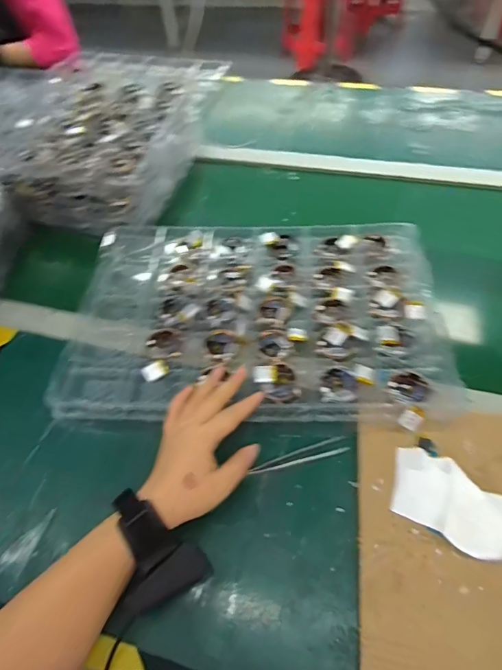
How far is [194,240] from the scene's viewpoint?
622mm

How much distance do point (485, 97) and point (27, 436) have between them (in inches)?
40.11

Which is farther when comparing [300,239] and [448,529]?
[300,239]

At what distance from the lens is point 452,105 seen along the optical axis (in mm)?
855

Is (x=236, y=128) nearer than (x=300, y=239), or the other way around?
(x=300, y=239)

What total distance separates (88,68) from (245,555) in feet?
3.69

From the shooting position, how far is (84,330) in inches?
21.67

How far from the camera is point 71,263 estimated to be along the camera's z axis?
804 mm

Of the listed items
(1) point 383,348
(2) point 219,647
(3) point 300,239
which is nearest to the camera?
(2) point 219,647

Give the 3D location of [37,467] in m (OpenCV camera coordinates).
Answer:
(-0.234, 0.145, 0.463)

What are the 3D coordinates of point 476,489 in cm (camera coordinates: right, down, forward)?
(20.9, 14.3, 39.2)

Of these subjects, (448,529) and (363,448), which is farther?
(363,448)

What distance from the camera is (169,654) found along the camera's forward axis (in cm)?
35.5

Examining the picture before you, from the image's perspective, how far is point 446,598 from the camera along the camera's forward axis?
0.36m

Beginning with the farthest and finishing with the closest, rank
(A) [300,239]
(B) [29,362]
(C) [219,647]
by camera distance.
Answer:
(A) [300,239]
(B) [29,362]
(C) [219,647]

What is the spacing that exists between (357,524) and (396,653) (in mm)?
100

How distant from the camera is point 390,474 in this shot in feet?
1.37

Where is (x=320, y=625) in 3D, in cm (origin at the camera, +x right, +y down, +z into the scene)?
(6.0, 25.0, 36.4)

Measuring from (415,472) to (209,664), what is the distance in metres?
0.25

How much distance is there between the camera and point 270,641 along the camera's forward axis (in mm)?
362

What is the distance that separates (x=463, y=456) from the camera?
42.5 cm

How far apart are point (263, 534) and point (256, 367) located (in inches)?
6.67

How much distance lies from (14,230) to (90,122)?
0.740 ft
